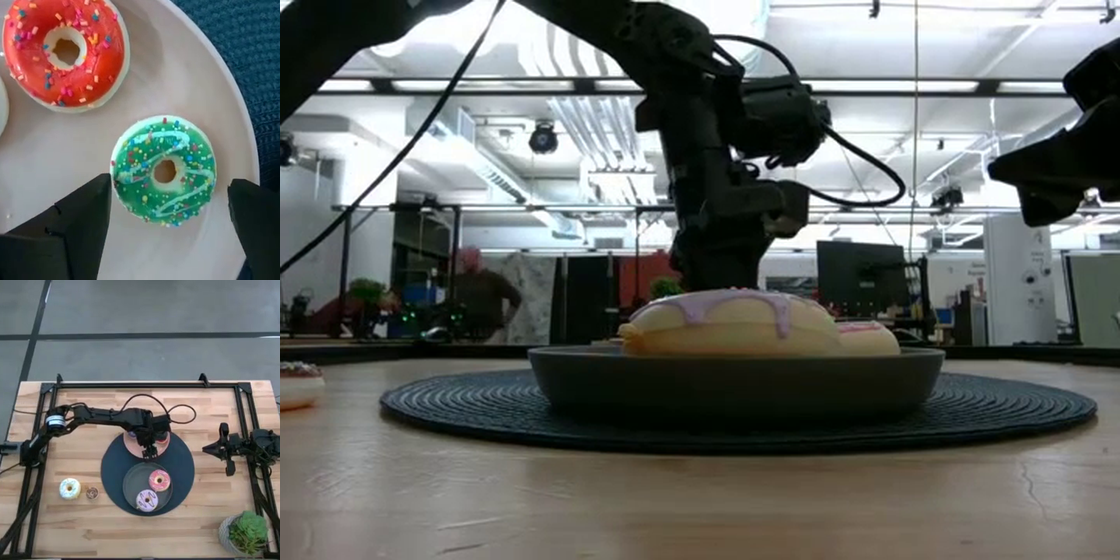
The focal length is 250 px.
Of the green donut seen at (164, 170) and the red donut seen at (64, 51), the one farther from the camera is the green donut.
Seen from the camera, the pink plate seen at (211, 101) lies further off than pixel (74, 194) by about 2.8 cm.
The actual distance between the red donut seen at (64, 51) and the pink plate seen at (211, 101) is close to 6.4 cm.
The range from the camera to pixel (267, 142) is 13.6 cm.
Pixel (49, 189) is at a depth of 11.7 cm.
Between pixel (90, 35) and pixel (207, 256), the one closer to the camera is pixel (90, 35).
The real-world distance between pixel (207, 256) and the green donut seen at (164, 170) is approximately 4.6 cm.
